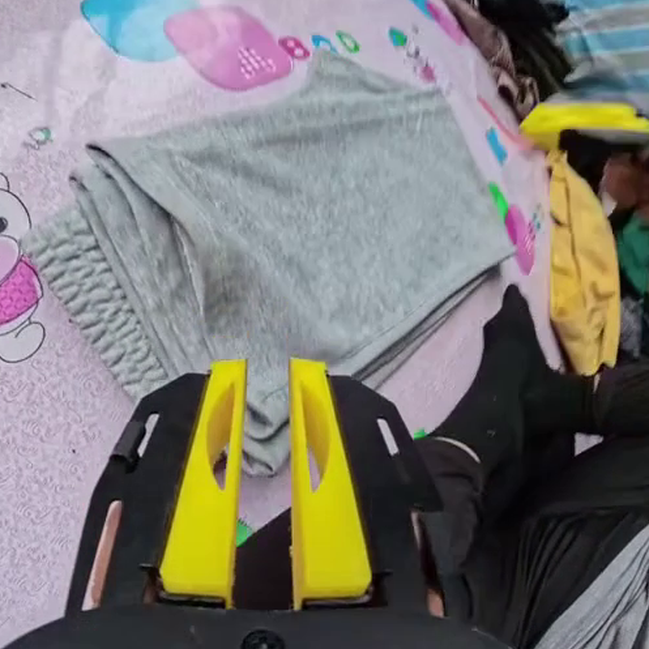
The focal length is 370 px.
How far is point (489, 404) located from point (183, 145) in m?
0.505

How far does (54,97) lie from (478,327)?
2.211 feet

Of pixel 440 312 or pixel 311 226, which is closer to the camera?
pixel 311 226

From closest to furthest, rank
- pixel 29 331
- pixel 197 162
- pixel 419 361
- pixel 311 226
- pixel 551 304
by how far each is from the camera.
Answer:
pixel 29 331 < pixel 197 162 < pixel 311 226 < pixel 419 361 < pixel 551 304

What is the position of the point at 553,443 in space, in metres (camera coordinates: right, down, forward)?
(0.452, 0.210, 0.625)

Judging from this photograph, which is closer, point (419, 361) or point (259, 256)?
point (259, 256)

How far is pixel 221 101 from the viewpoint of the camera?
0.371 meters

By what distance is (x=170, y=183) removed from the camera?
27.1 centimetres

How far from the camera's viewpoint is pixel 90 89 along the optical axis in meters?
0.281

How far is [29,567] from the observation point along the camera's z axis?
0.198 m

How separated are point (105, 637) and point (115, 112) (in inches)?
16.01

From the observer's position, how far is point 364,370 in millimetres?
401

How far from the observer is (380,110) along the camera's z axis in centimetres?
49.8

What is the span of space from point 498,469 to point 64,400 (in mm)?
554

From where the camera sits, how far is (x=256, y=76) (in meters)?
0.406

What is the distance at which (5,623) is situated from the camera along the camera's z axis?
0.168 metres

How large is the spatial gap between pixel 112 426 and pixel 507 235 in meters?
0.717

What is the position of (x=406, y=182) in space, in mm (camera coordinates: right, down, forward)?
(123, -205, 516)

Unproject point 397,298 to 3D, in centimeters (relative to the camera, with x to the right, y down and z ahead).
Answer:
(8.9, -3.2, 44.8)

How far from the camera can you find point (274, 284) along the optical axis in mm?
336

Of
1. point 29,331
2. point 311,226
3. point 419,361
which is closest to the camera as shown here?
point 29,331

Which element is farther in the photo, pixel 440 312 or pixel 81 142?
pixel 440 312

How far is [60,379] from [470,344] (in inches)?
22.89
